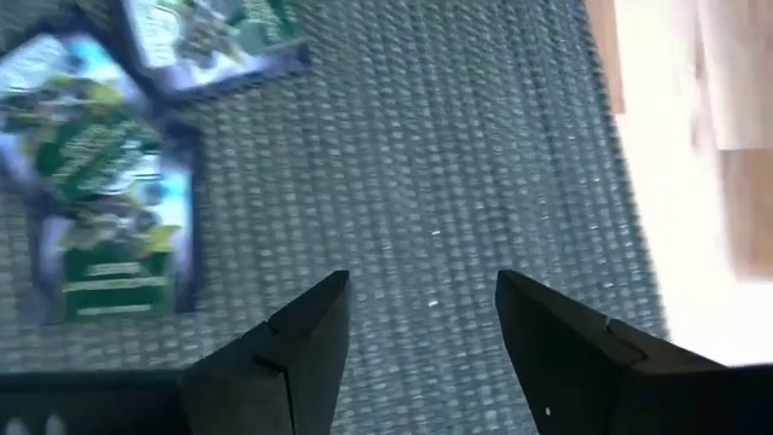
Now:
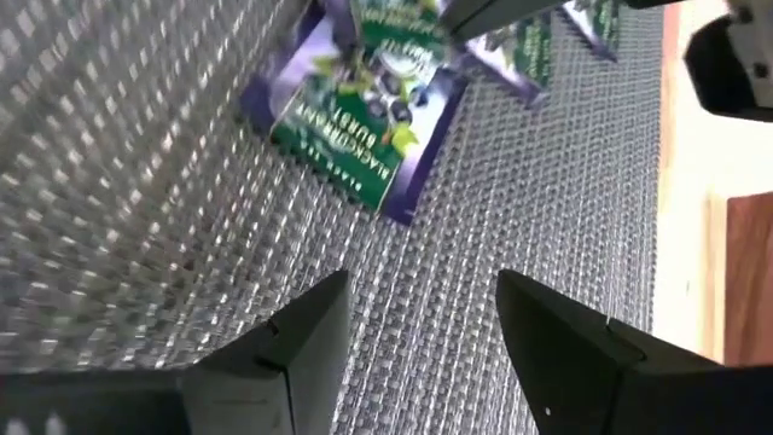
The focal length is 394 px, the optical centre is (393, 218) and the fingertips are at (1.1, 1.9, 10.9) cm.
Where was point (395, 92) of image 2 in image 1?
[128, 209]
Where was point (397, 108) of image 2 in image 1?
[139, 221]
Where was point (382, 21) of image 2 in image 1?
[77, 167]
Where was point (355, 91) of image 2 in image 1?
[95, 241]
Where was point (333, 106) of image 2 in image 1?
[86, 267]
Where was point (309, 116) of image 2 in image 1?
[72, 287]
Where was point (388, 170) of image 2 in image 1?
[165, 273]
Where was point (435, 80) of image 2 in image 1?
[164, 159]
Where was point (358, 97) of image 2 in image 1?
[99, 243]
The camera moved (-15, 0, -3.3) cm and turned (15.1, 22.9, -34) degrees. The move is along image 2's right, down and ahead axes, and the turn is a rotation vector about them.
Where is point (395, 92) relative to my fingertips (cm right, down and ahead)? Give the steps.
In image 1: (128, 209)
Lens distortion: small
With the camera's turn undone = (128, 209) rotated by (-15.1, -22.9, 34) degrees = (-129, 57)
Parallax in x = -129 - 395 = -524 px
Pixels from centre = -129 - 393 = -522 px
Depth = (focal length * move right - pixels from centre * move ahead) / parallax = (394 * (-15) - (-522) * (-3.3)) / (-524) = (-5910 - 1722.6) / (-524) = -7632.6 / (-524) = 14.6 cm
Right of the camera = (x - centre x) * depth / focal length = (395 - 393) * 14.6 / 394 = 0.1 cm
Down from the camera = (y - centre y) * depth / focal length = (92 - 218) * 14.6 / 394 = -4.7 cm
Offset = (right, down, depth) - fingertips = (0.1, -4.7, 14.6) - (1.1, 1.9, 10.9) = (-1.0, -6.6, 3.7) cm
Is that point where the fingertips would close? no
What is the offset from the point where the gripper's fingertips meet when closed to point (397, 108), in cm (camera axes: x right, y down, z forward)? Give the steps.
In image 1: (139, 221)
Lens distortion: small
With the camera's turn undone = (139, 221) rotated by (-15.1, -22.9, 34) degrees = (-127, 80)
Parallax in x = -127 - 397 = -524 px
Pixels from centre = -127 - 393 = -520 px
Depth = (focal length * move right - pixels from centre * move ahead) / parallax = (394 * (-15) - (-520) * (-3.3)) / (-524) = (-5910 - 1716) / (-524) = -7626 / (-524) = 14.6 cm
Right of the camera = (x - centre x) * depth / focal length = (397 - 393) * 14.6 / 394 = 0.1 cm
Down from the camera = (y - centre y) * depth / focal length = (108 - 218) * 14.6 / 394 = -4.1 cm
Offset = (right, down, depth) - fingertips = (0.1, -4.1, 14.6) - (1.1, 1.9, 10.9) = (-1.0, -6.0, 3.7) cm
Is that point where the fingertips would close? no
